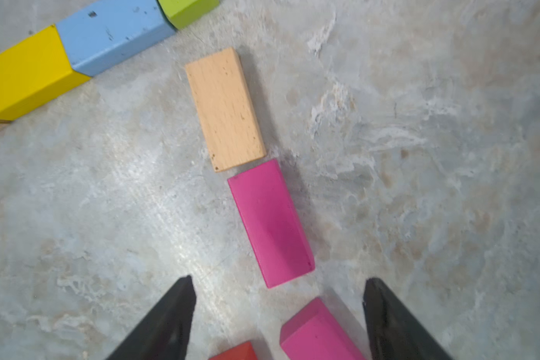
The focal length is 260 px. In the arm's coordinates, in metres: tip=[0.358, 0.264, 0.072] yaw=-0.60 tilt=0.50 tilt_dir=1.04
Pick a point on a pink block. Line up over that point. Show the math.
Pink block: pixel (277, 238)
Where the gripper would land: (288, 248)
Gap right in the picture ≈ -0.006 m
Gap up in the picture ≈ 0.005 m
Picture right, in the arm's axes = (cos(yaw), sin(yaw)) = (cos(-0.60), sin(-0.60)) = (0.825, -0.565)
Picture up, in the arm's axes = (-sin(yaw), cos(yaw)) = (0.565, 0.825)
Move = gap right × picture right + gap up × picture up = -0.006 × (0.825, -0.565) + 0.005 × (0.565, 0.825) = (-0.002, 0.008) m
Goal = tip + move = (0.358, 0.264) + (-0.002, 0.008) = (0.356, 0.272) m
Distance to move = √((-0.002)² + 0.008²) = 0.008 m
Lined up already (within 0.02 m)? 0.008 < 0.02, so yes
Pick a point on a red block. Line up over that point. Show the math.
Red block: pixel (244, 359)
Where the gripper would land: (288, 248)
Gap right in the picture ≈ -0.023 m
Gap up in the picture ≈ -0.057 m
Picture right, in the arm's axes = (cos(yaw), sin(yaw)) = (cos(-0.60), sin(-0.60)) = (0.825, -0.565)
Picture up, in the arm's axes = (-sin(yaw), cos(yaw)) = (0.565, 0.825)
Move = gap right × picture right + gap up × picture up = -0.023 × (0.825, -0.565) + (-0.057) × (0.565, 0.825) = (-0.051, -0.034) m
Goal = tip + move = (0.358, 0.264) + (-0.051, -0.034) = (0.307, 0.230) m
Distance to move = √((-0.051)² + (-0.034)²) = 0.061 m
Lined up already (within 0.02 m)? 0.061 ≥ 0.02, so no
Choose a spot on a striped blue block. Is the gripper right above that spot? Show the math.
Striped blue block: pixel (121, 25)
Where the gripper would land: (288, 248)
Gap right in the picture ≈ -0.096 m
Gap up in the picture ≈ 0.116 m
Picture right, in the arm's axes = (cos(yaw), sin(yaw)) = (cos(-0.60), sin(-0.60)) = (0.825, -0.565)
Picture up, in the arm's axes = (-sin(yaw), cos(yaw)) = (0.565, 0.825)
Move = gap right × picture right + gap up × picture up = -0.096 × (0.825, -0.565) + 0.116 × (0.565, 0.825) = (-0.014, 0.150) m
Goal = tip + move = (0.358, 0.264) + (-0.014, 0.150) = (0.344, 0.414) m
Distance to move = √((-0.014)² + 0.150²) = 0.151 m
Lined up (within 0.02 m)? 0.151 ≥ 0.02, so no
